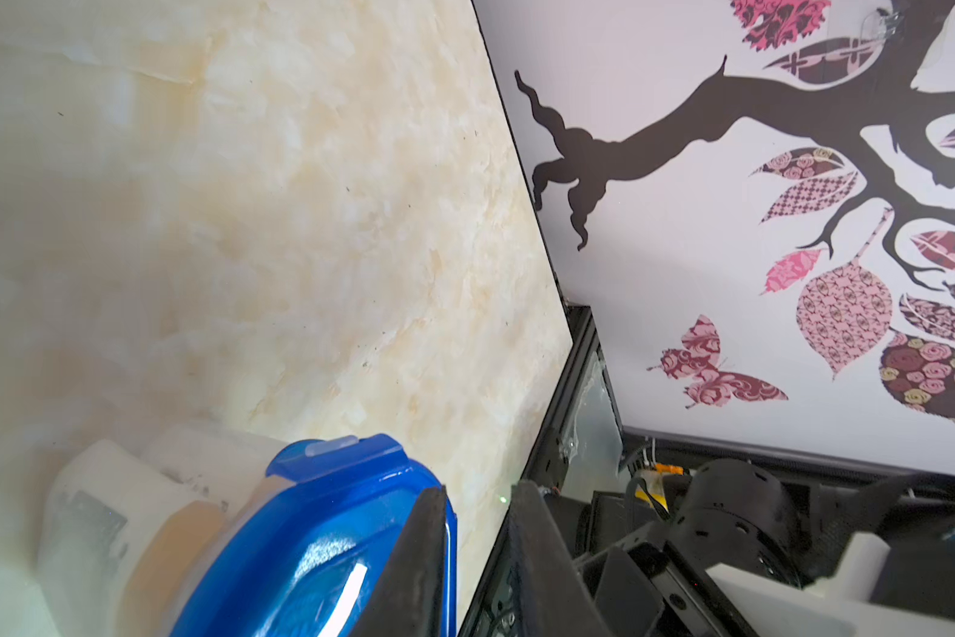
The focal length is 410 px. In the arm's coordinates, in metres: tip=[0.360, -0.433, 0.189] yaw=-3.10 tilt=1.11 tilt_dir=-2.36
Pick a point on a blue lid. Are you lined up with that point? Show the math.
Blue lid: pixel (282, 593)
Where the gripper would land, going straight down: (391, 488)
Offset right in the picture ≈ -0.028 m
Offset up in the picture ≈ -0.014 m
Picture right, in the arm's axes = (cos(yaw), sin(yaw)) = (cos(-3.10), sin(-3.10)) = (-0.999, -0.042)
Picture up, in the arm's axes = (-sin(yaw), cos(yaw)) = (0.042, -0.999)
Move = offset right × picture right + offset up × picture up = -0.028 × (-0.999, -0.042) + (-0.014) × (0.042, -0.999) = (0.027, 0.015) m
New position = tip + move = (0.360, -0.433) + (0.027, 0.015) = (0.387, -0.418) m
Distance to move = √(0.027² + 0.015²) = 0.031 m
Lined up (within 0.02 m)? 0.031 ≥ 0.02, so no
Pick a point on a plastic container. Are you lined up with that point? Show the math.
Plastic container: pixel (217, 545)
Where the gripper would land, going straight down: (391, 488)
Offset right in the picture ≈ -0.036 m
Offset up in the picture ≈ -0.005 m
Picture right, in the arm's axes = (cos(yaw), sin(yaw)) = (cos(-3.10), sin(-3.10)) = (-0.999, -0.042)
Picture up, in the arm's axes = (-sin(yaw), cos(yaw)) = (0.042, -0.999)
Move = offset right × picture right + offset up × picture up = -0.036 × (-0.999, -0.042) + (-0.005) × (0.042, -0.999) = (0.036, 0.007) m
New position = tip + move = (0.360, -0.433) + (0.036, 0.007) = (0.396, -0.426) m
Distance to move = √(0.036² + 0.007²) = 0.037 m
Lined up (within 0.02 m)? 0.037 ≥ 0.02, so no
